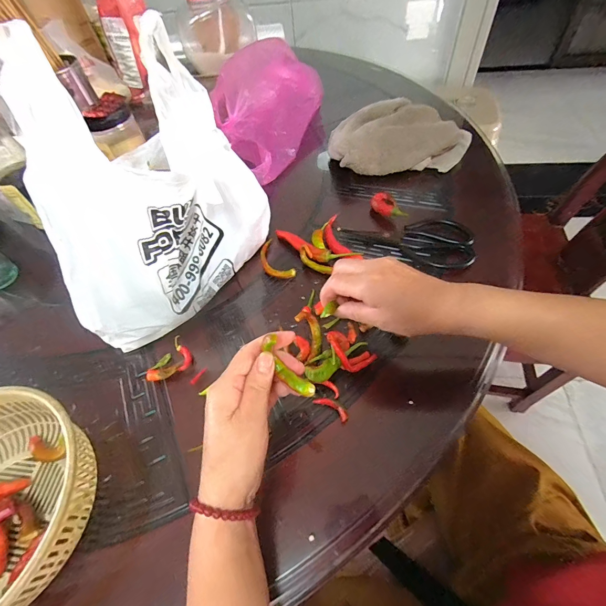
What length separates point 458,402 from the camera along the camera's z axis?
406mm

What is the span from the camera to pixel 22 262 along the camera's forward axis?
2.022ft

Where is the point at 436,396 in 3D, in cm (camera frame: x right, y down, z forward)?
(17.1, 11.9, 41.7)

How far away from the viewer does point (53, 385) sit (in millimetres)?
397

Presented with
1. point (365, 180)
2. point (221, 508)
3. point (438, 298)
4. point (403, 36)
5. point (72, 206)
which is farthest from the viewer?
point (403, 36)

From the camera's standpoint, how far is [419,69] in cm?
123.2

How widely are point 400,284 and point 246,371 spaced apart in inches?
5.64

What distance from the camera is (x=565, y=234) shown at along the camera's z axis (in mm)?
879

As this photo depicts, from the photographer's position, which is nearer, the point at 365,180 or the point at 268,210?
the point at 268,210

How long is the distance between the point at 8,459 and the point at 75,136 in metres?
0.333

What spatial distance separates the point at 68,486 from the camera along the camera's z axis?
261mm

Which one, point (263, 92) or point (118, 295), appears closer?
point (118, 295)

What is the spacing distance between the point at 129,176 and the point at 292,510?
40.3 cm

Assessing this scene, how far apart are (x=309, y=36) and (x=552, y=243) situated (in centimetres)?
107.9

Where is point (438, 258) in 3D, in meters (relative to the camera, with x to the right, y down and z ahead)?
(0.185, -0.062, 0.448)

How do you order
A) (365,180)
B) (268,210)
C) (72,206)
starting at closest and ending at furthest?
(72,206), (268,210), (365,180)

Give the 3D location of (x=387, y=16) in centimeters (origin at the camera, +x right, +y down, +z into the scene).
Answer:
(29.6, -100.0, 113.9)

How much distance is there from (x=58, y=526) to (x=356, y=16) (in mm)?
1526

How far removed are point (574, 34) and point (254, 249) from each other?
7.002 ft

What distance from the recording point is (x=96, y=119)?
525 millimetres

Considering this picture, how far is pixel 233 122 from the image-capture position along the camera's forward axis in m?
0.587

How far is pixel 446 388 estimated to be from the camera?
1.360 feet

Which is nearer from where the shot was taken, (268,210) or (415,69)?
(268,210)
